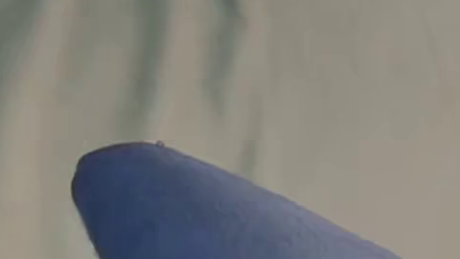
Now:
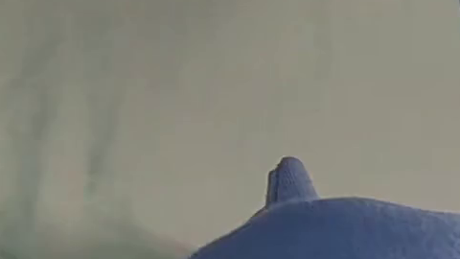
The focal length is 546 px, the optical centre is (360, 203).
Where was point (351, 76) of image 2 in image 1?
out of view
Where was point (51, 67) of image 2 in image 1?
[365, 235]
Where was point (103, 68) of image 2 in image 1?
[383, 228]
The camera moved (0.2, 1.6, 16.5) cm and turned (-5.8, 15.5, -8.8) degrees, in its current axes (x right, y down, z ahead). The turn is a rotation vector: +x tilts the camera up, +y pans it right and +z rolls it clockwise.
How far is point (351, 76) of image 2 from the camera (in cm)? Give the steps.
Match in image 1: out of view, so can't triangulate
Depth by eye ≈ 29.9 cm
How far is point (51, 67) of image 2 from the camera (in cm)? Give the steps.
Match in image 1: (365, 235)
Lens distortion: too large to triangulate
Depth by eye ≈ 12.2 cm
